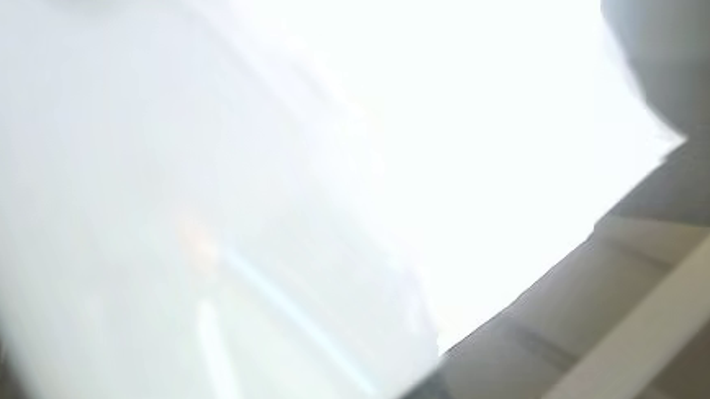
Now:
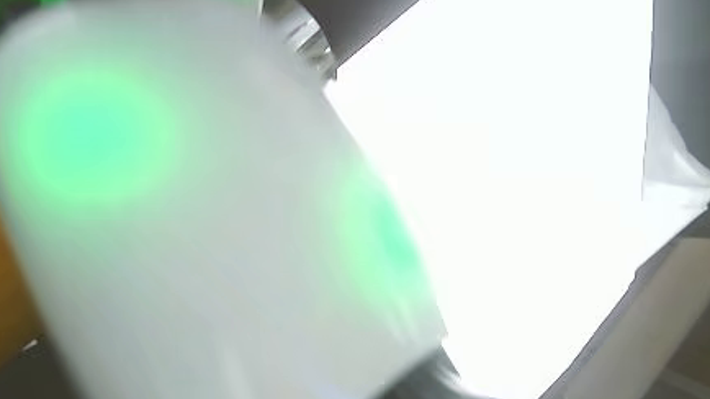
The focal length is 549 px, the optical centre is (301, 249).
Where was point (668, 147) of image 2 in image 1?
[626, 89]
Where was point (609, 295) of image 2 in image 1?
[562, 241]
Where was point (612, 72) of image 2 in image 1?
out of view
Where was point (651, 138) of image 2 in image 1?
[606, 74]
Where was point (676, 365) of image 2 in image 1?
[662, 386]
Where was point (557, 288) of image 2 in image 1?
[501, 213]
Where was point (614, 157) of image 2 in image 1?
[563, 82]
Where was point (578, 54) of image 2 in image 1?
out of view
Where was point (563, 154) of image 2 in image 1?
[506, 62]
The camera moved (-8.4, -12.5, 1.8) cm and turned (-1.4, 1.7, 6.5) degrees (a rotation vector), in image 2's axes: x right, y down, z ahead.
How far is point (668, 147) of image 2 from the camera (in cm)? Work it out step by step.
Same point in image 1: (626, 89)
Lens distortion: too large to triangulate
Depth by eye ≈ 59.9 cm
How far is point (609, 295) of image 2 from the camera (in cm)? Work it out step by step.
Same point in image 1: (562, 241)
Lens distortion: too large to triangulate
Depth by eye ≈ 69.4 cm
